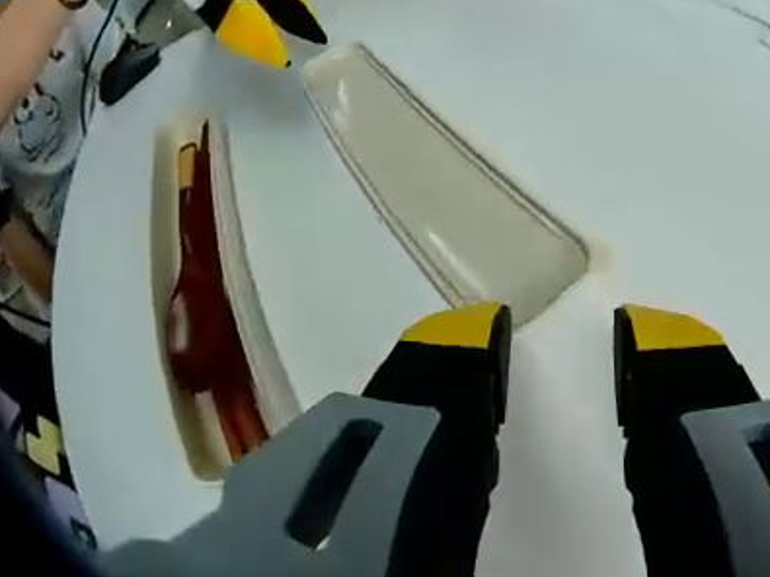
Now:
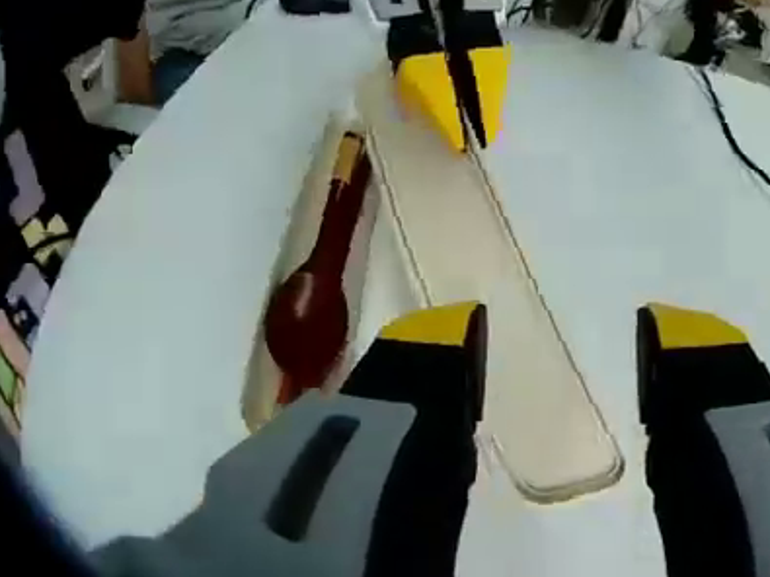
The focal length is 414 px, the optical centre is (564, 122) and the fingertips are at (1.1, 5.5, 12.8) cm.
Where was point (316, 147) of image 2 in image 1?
[156, 162]
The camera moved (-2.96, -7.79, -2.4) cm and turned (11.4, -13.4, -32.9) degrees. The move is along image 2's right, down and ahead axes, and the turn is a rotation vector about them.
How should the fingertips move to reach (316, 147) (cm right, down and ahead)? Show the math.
Match in image 1: (156, 162)
Lens distortion: too large to triangulate
Estimated depth: about 24.7 cm
Right of the camera: about -17.0 cm
Down from the camera: about 1.7 cm
From the fingertips = (right, down, depth) - fingertips = (-17.0, 1.7, 24.7) - (1.1, 5.5, 12.8) = (-18.1, -3.8, 11.9) cm
Would the fingertips close on that exact spot? no
